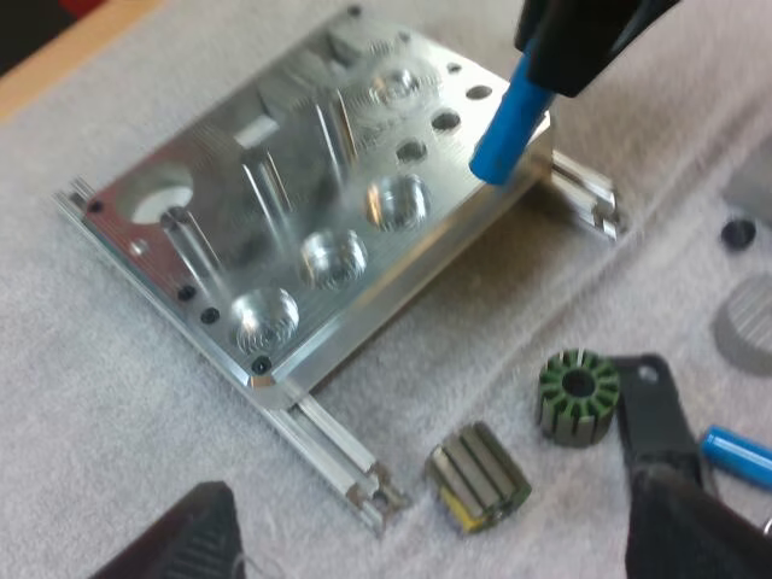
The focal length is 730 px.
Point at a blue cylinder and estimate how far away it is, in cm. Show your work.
Position in the image: (732, 452)
Endpoints: (733, 473), (748, 439)
Size in pixels = √((748 − 733)² + (473 − 439)²) = 37 px
True size ≈ 1.8 cm
Distance = focal length × true size ÷ size in pixels = 730 × 1.8 ÷ 37 = 35.5 cm
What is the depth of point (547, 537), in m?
0.362
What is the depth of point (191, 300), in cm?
39.3
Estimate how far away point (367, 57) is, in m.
0.472
